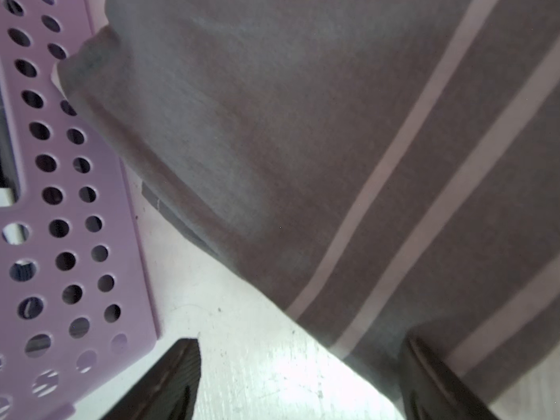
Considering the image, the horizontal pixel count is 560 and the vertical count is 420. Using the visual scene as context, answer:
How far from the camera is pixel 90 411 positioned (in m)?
0.218

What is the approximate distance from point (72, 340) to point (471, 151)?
0.579ft

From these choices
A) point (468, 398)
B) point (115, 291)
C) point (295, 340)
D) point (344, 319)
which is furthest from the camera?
point (115, 291)

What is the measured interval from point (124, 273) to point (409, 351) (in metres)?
0.149

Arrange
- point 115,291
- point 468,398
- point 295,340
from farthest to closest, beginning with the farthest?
1. point 115,291
2. point 295,340
3. point 468,398

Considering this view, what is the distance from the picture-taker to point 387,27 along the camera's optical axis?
8.0cm

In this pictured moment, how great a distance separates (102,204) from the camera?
156mm

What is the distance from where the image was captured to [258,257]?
0.116 meters

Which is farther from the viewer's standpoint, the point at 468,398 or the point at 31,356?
the point at 31,356

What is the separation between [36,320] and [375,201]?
14.6 centimetres

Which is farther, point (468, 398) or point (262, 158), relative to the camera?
point (262, 158)

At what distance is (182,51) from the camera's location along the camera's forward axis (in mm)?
120

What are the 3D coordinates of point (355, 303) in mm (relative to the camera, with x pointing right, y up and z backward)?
(28, -33, -99)

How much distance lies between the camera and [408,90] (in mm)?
82

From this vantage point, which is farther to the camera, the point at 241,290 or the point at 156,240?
the point at 156,240

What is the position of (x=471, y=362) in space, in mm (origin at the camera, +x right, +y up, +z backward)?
(63, -47, -83)

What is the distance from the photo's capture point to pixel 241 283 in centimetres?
13.6

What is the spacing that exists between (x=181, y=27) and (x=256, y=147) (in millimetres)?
61

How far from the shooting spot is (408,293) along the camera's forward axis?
0.289 ft

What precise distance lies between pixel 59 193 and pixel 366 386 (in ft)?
0.542

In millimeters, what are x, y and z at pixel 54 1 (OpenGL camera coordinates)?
(-124, 108, -158)

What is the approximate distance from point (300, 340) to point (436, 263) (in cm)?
6.9

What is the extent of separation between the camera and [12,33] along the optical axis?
0.460ft
